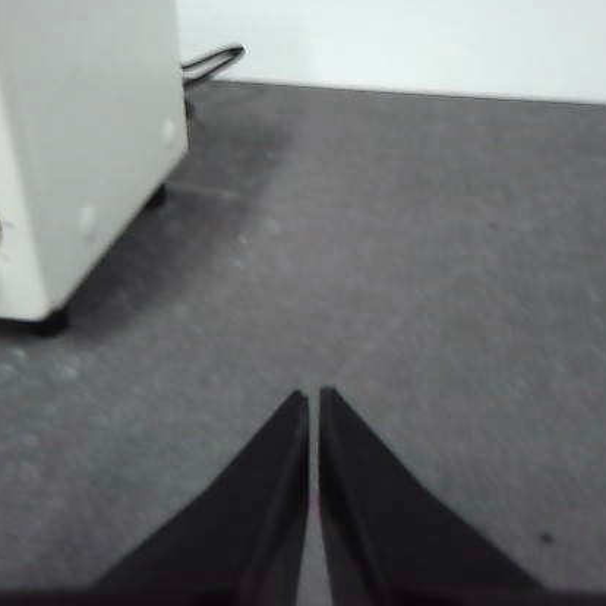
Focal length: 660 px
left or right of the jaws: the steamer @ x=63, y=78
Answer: left
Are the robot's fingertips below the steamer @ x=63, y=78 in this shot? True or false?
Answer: True.
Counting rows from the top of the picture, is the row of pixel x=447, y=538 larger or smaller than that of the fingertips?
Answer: Larger.
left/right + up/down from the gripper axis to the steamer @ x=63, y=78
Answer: 11.2 cm left; 3.7 cm up.
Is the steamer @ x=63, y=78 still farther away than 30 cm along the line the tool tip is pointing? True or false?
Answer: False.
